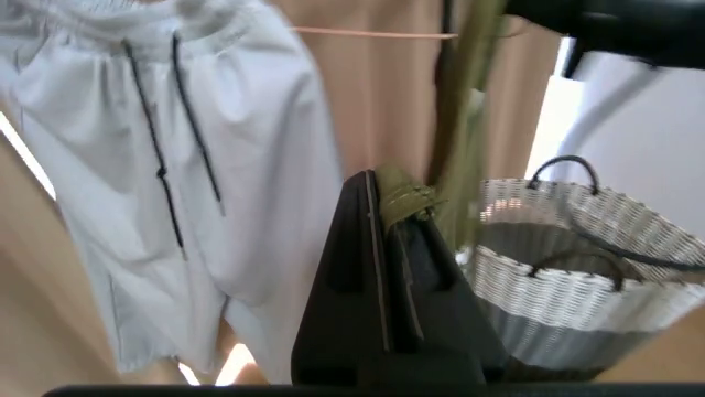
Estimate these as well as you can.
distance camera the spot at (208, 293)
Around 16.8 in.

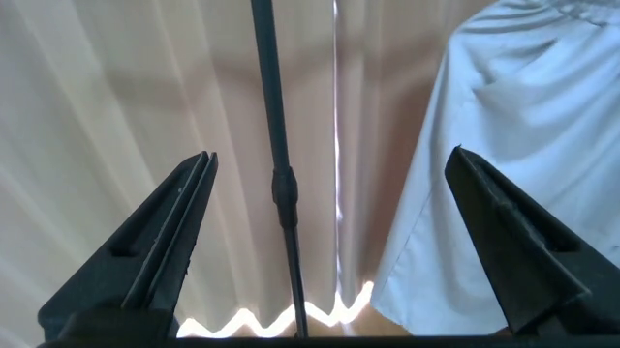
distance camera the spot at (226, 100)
Around 20.8 in.

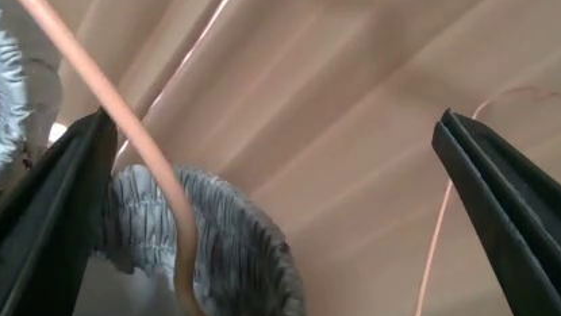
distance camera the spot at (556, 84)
Around 20.3 in.

